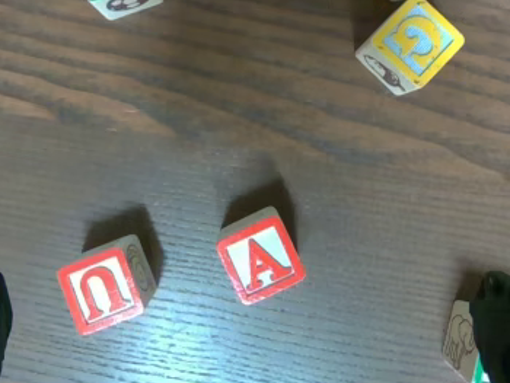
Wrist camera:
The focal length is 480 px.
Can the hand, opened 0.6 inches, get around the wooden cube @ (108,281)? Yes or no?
No.
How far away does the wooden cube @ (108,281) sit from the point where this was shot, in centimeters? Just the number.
19.9
